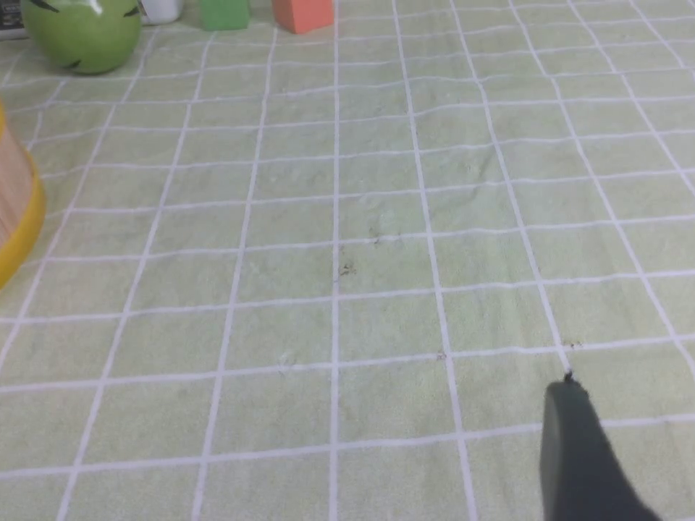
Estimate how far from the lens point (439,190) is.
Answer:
Point (439,190) sits about 36.2 centimeters away.
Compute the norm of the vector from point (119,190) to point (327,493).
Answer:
23.0 centimeters or so.
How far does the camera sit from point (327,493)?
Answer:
I'd estimate 23.7 centimeters.
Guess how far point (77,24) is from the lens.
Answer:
Looks like 46.0 centimeters.
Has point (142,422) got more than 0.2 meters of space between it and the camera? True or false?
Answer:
true
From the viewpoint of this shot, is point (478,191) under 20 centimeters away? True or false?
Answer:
false
